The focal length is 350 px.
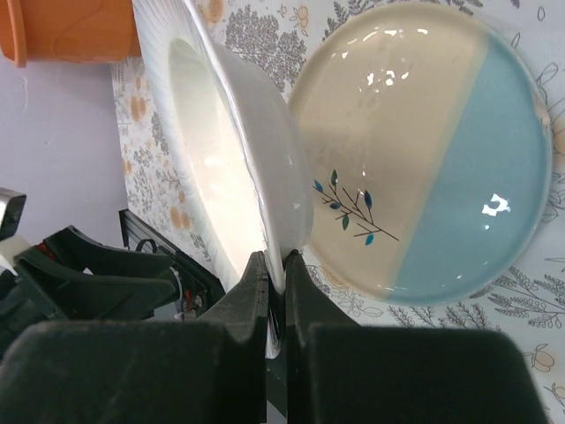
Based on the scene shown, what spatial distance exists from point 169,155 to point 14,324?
12.80 inches

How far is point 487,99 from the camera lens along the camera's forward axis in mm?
198

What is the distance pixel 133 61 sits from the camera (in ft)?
1.931

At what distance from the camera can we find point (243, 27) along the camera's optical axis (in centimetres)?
35.1

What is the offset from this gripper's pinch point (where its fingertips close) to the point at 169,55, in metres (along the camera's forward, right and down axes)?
(0.034, -0.059, -0.105)

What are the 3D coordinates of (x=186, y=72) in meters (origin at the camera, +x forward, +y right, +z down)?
(0.189, -0.053, -0.078)

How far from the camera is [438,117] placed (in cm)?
22.2

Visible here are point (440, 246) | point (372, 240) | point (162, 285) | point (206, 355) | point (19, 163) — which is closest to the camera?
point (206, 355)

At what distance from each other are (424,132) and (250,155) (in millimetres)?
165

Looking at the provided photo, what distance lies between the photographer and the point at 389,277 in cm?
26.7

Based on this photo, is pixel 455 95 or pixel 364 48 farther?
pixel 364 48

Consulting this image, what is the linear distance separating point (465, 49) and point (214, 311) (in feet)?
0.683

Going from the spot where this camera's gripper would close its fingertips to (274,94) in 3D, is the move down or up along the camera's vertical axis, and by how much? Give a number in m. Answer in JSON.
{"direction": "up", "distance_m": 0.068}

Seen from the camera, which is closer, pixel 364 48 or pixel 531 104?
pixel 531 104

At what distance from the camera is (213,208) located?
227 mm

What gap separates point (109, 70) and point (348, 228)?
0.677 metres

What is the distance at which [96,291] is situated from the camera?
29.0 centimetres

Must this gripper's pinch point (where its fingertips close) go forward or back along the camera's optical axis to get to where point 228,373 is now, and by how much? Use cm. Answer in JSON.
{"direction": "back", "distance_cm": 10.4}

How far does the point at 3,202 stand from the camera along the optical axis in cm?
28.7

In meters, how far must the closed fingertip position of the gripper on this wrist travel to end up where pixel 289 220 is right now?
0.026

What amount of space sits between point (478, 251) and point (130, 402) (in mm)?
230

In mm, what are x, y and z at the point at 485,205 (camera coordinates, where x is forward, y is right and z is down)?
(210, 124, -6)

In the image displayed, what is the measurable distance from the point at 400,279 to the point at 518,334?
79mm

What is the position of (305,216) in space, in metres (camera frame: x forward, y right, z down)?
(0.143, 0.009, 0.000)

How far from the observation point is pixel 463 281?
0.737 feet

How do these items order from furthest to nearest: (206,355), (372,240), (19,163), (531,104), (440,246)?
(19,163) → (372,240) → (440,246) → (531,104) → (206,355)
